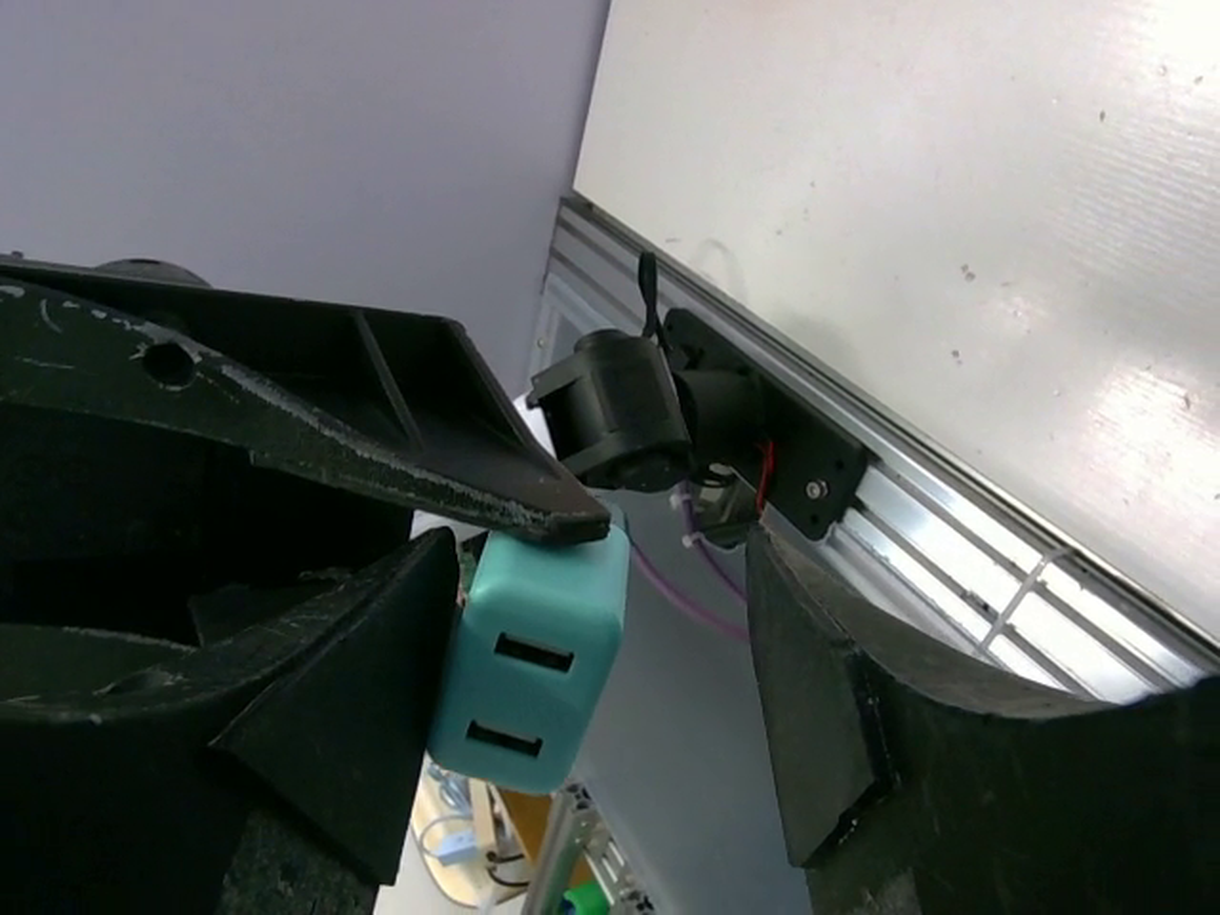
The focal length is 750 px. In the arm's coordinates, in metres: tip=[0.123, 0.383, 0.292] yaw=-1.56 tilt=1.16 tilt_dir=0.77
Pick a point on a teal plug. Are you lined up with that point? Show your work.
Teal plug: pixel (540, 630)
Where the gripper would land if it went straight down: (1205, 445)
Gap right in the image ≈ 0.027 m (measured parallel to the ground, though from here the point appears left of the landing spot)
Gap up in the image ≈ -0.002 m
Image right, in the arm's axes = (cos(yaw), sin(yaw)) = (cos(-1.56), sin(-1.56)) = (0.011, -1.000)
Image up, in the arm's axes = (-sin(yaw), cos(yaw)) = (1.000, 0.011)
Move = gap right · image right + gap up · image up = 0.027 · (0.011, -1.000) + (-0.002) · (1.000, 0.011) = (-0.002, -0.027) m
Target = tip + move = (0.123, 0.383) + (-0.002, -0.027) = (0.121, 0.356) m
Distance to move = √((-0.002)² + (-0.027)²) = 0.027 m
Lined up (within 0.02 m)? 0.027 ≥ 0.02, so no
